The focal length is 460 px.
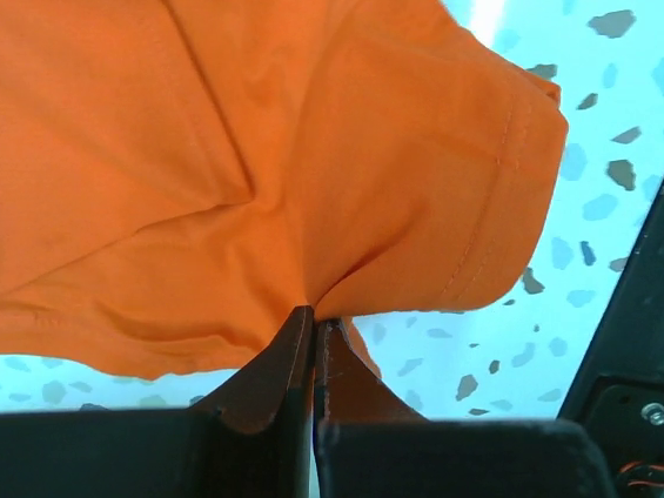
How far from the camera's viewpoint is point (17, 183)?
0.24m

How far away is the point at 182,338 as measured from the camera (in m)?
0.28

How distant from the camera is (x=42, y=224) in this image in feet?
0.83

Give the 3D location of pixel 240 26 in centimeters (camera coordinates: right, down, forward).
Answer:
(-4.4, -10.6, 21.6)

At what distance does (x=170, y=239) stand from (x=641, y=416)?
12.10 inches

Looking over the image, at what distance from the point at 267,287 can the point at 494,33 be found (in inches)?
6.89

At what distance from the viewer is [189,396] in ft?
0.99

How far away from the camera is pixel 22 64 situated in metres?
0.22

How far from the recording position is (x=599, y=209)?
9.48 inches

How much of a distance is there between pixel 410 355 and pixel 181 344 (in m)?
0.14

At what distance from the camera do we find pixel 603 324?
0.27m

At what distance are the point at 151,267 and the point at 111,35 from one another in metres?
0.12

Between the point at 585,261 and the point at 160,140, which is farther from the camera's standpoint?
the point at 585,261

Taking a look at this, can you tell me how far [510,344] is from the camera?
0.28 metres

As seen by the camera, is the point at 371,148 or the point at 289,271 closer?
the point at 371,148

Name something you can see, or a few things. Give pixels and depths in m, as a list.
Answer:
- sleeve hem (500, 179): 0.172 m

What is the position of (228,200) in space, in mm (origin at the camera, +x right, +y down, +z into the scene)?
(-54, -26, 241)

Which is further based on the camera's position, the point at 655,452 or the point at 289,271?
the point at 655,452
